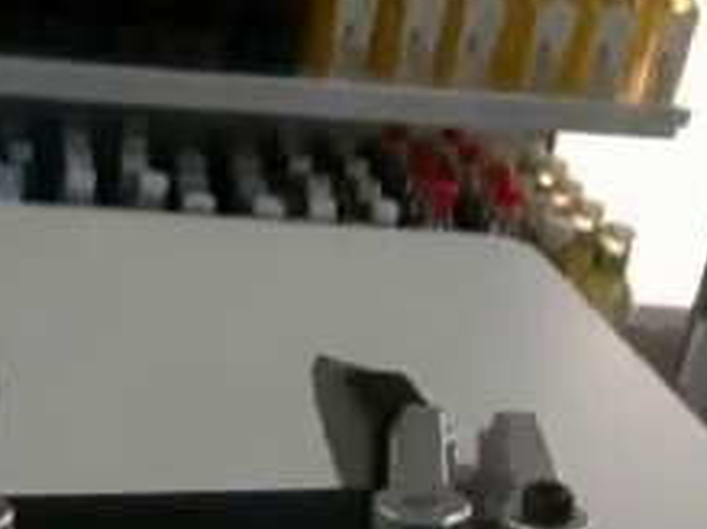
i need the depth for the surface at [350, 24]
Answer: The surface at [350, 24] sits about 116.5 cm away.
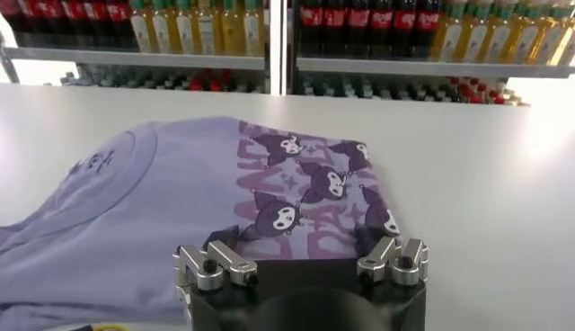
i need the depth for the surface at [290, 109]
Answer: The surface at [290, 109] sits about 44.2 cm away.
